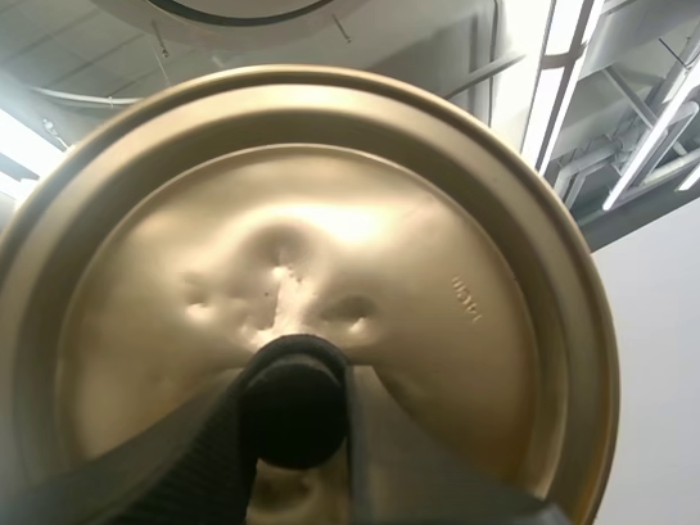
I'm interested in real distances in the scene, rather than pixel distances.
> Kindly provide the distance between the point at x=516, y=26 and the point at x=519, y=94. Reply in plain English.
Between the point at x=516, y=26 and the point at x=519, y=94, the distance is 1.7 ft.
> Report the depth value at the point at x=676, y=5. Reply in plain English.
In camera coordinates, the point at x=676, y=5 has a depth of 8.3 ft.
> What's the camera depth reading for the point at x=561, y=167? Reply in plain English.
Seen from the camera, the point at x=561, y=167 lies at a depth of 16.7 ft.
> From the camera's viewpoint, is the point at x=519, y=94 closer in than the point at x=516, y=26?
No
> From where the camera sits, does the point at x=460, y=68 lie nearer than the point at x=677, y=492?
No
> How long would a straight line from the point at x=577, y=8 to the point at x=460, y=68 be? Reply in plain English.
The estimated distance from the point at x=460, y=68 to the point at x=577, y=8 is 2.0 ft.
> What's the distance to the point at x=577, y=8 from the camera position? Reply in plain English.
The camera sees the point at x=577, y=8 at a depth of 6.6 ft.
